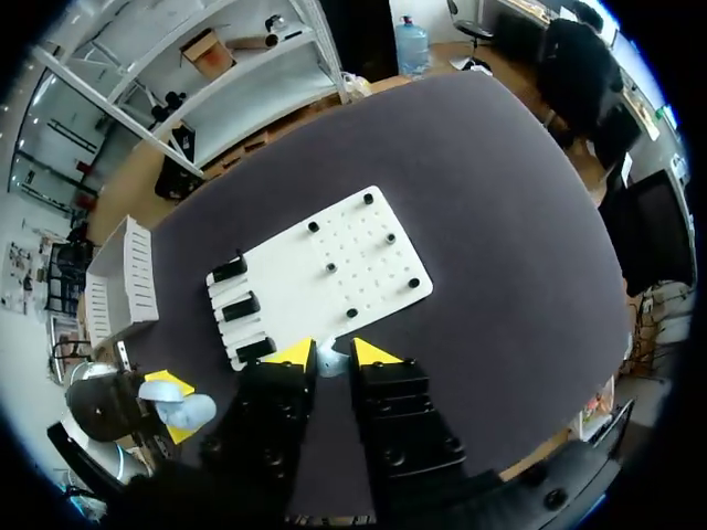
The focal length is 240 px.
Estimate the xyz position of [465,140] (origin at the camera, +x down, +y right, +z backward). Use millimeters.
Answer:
(-181, 195, -292)

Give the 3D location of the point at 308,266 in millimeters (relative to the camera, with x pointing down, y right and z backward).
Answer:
(12, -40, -298)

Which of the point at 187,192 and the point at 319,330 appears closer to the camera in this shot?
the point at 319,330

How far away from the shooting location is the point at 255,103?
1.286 m

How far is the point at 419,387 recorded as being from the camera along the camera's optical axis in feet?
0.221

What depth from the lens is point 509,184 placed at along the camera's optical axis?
10.36 inches

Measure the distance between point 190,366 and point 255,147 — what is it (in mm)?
1414

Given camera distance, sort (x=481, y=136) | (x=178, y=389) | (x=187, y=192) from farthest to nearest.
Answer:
(x=187, y=192)
(x=481, y=136)
(x=178, y=389)

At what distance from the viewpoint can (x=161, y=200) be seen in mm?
1518

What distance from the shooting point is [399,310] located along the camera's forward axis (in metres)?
0.267

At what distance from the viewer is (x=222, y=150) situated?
1.292m

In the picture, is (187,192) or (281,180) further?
(187,192)

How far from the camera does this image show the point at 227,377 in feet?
0.974

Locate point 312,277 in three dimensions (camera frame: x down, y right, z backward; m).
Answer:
(0.026, -0.035, -0.295)

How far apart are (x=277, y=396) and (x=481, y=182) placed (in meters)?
0.339

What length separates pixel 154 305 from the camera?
355 millimetres

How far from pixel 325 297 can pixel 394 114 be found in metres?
0.311

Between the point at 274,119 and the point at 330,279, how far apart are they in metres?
1.367

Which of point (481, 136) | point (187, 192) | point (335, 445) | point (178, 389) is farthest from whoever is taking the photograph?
point (187, 192)

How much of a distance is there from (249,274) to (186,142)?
1.696m

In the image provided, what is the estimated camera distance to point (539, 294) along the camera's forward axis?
0.225m

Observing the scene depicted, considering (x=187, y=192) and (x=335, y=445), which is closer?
(x=335, y=445)

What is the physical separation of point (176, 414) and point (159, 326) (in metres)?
0.355
